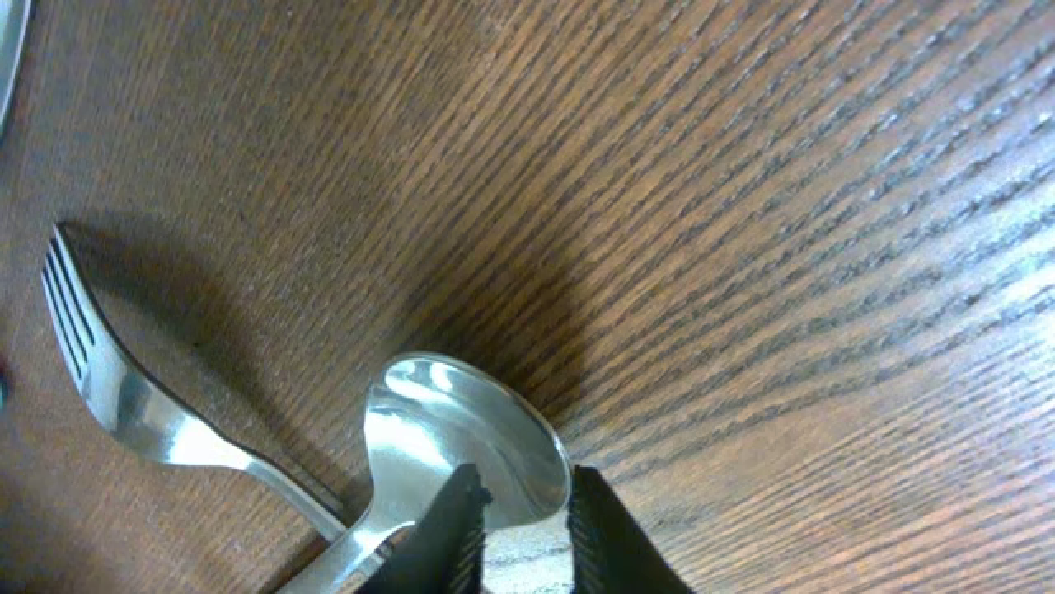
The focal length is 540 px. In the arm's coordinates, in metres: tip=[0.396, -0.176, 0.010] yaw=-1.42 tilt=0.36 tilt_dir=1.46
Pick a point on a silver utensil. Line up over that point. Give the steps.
Silver utensil: pixel (449, 419)
Spot straight below the gripper: (529, 476)
Gap right in the picture: about -0.016 m
Gap up in the picture: about 0.008 m
Picture right, in the arm's axes = (cos(yaw), sin(yaw)) = (cos(-1.42), sin(-1.42)) = (0.150, -0.989)
Picture up, in the arm's axes = (-sin(yaw), cos(yaw)) = (0.989, 0.150)
Move = gap right * picture right + gap up * picture up = -0.016 * (0.150, -0.989) + 0.008 * (0.989, 0.150) = (0.006, 0.017) m
New position = tip + move = (0.396, -0.176) + (0.006, 0.017) = (0.402, -0.159) m
Distance to move = sqrt(0.006^2 + 0.017^2) = 0.018 m
Lined up before moving (within 0.02 m)? 0.018 < 0.02, so yes
